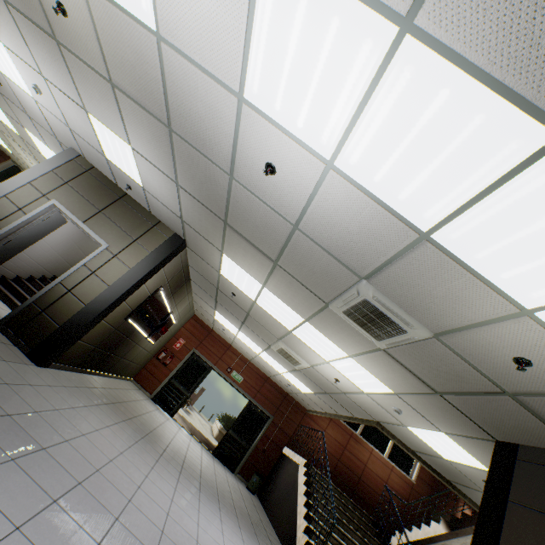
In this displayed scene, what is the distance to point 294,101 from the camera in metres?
2.15

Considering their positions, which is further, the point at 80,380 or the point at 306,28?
the point at 80,380

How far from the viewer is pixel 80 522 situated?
225 centimetres

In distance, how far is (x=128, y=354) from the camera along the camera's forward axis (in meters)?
7.85

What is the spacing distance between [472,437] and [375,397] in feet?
5.28

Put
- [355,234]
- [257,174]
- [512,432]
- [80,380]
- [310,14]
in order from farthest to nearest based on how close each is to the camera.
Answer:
[80,380]
[512,432]
[257,174]
[355,234]
[310,14]

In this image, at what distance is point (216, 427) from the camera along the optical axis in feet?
76.8

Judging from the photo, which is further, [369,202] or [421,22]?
[369,202]

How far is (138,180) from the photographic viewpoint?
5184mm

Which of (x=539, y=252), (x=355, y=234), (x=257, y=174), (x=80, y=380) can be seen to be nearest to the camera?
(x=539, y=252)

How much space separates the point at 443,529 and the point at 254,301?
25.2 ft

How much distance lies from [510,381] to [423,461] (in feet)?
16.1

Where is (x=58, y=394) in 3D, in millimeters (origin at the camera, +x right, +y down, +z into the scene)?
(-3224, 1839, 4102)

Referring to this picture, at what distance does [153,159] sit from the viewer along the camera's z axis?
13.9 feet

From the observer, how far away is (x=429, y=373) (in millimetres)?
3670

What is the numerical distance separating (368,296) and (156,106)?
11.1ft

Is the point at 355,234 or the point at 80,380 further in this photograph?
the point at 80,380

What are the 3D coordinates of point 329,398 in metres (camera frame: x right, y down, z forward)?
(1.62, 3.57, 7.68)

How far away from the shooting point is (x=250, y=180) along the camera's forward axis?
3.14 meters

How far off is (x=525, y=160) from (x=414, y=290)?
1476 millimetres

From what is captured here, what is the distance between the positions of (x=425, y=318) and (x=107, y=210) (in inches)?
242

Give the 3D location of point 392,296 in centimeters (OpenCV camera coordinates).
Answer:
(134, 27, 305)

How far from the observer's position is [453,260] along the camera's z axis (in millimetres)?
2273
